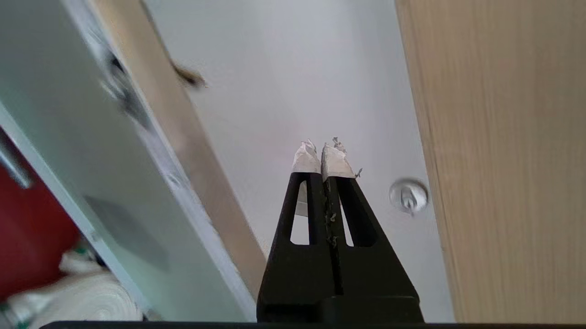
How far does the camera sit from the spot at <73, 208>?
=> approximately 570 mm
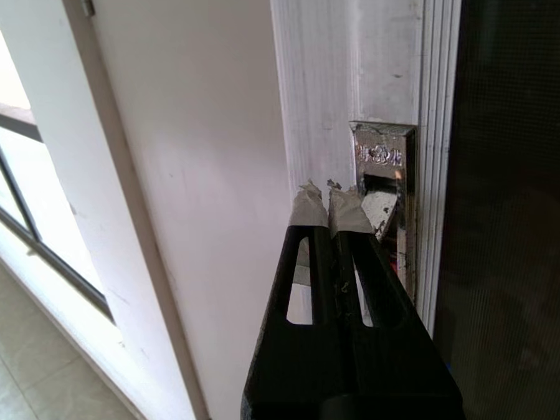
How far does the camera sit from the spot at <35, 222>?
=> approximately 2106 mm
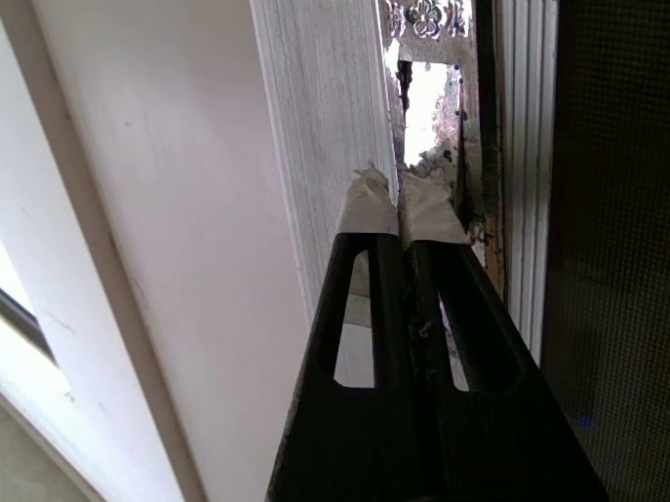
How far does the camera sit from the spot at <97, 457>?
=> approximately 1507 mm
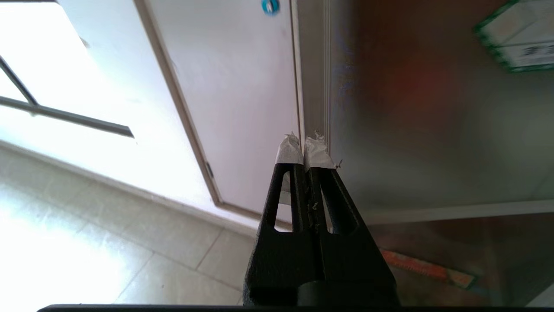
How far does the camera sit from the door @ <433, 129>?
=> approximately 559 mm
